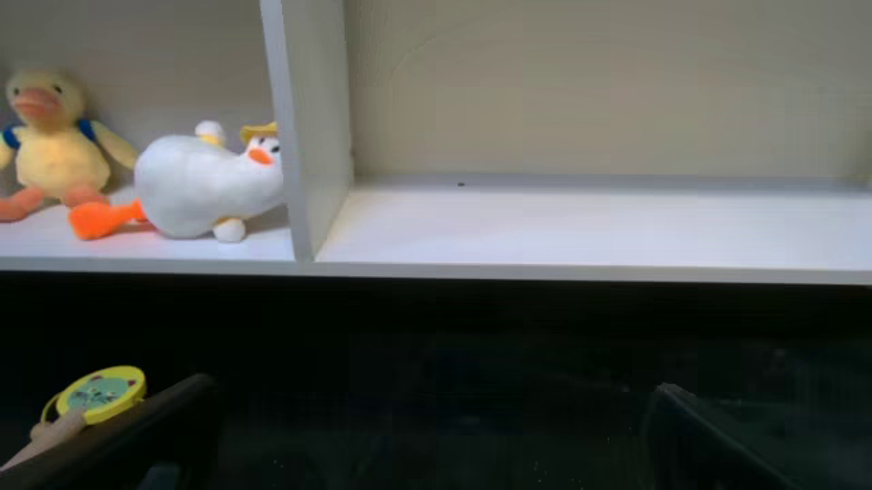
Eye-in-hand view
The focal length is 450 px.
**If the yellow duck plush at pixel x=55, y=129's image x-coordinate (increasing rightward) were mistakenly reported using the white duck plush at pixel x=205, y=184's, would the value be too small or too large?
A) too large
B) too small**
A) too large

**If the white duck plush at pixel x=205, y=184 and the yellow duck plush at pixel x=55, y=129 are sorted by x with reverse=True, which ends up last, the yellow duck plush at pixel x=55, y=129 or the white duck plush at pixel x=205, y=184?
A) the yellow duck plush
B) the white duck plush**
A) the yellow duck plush

